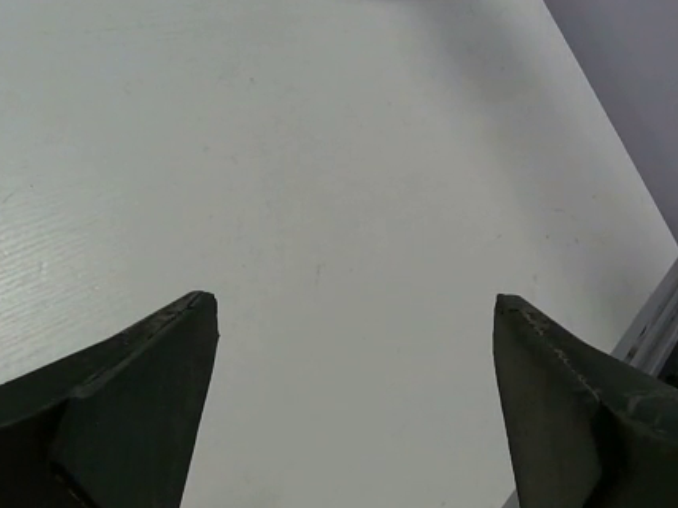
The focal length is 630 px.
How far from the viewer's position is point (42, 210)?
12.25 inches

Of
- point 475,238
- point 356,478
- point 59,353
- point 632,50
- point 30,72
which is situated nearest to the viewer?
point 59,353

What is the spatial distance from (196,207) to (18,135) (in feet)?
0.317

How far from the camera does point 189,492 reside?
0.310m

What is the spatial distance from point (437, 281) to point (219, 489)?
0.732ft

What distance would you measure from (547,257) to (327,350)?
0.280 metres

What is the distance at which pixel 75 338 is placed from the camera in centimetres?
30.1

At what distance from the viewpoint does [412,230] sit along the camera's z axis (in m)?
0.471

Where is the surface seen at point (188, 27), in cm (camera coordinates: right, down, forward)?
(-9.7, -14.6, 40.4)

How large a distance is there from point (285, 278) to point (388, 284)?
0.278 feet

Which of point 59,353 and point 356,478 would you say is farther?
point 356,478

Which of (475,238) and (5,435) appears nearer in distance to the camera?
(5,435)

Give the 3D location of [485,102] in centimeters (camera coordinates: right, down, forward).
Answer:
(14.3, -14.8, 59.9)

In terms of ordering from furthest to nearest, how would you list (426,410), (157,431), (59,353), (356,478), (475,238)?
(475,238), (426,410), (356,478), (59,353), (157,431)

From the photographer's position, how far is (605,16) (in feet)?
2.566

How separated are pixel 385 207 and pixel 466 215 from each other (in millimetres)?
92

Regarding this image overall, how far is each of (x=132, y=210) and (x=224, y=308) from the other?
73mm

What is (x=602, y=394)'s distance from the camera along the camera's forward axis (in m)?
0.083

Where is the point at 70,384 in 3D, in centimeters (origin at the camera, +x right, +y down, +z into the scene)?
(-3.8, 1.9, 9.1)

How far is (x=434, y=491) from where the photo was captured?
0.401 metres

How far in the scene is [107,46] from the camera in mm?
363

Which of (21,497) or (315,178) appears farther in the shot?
(315,178)

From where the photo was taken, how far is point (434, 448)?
0.413 metres
